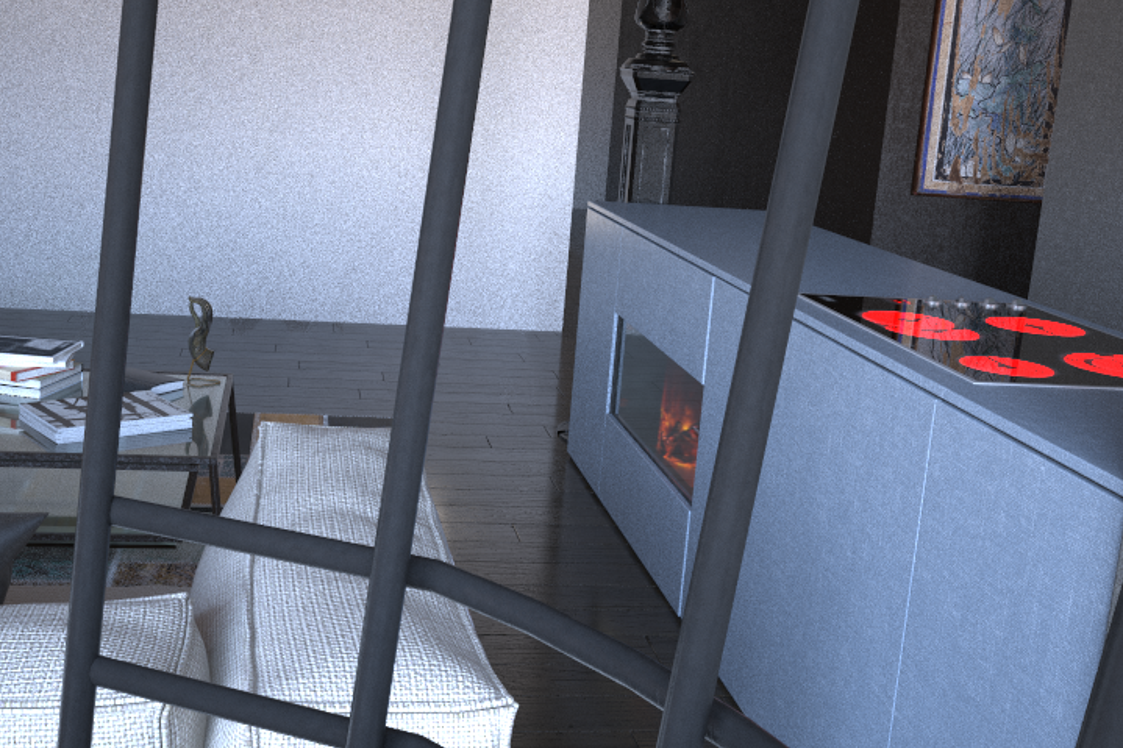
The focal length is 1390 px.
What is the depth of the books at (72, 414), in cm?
304.5
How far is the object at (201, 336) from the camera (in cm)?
344.8
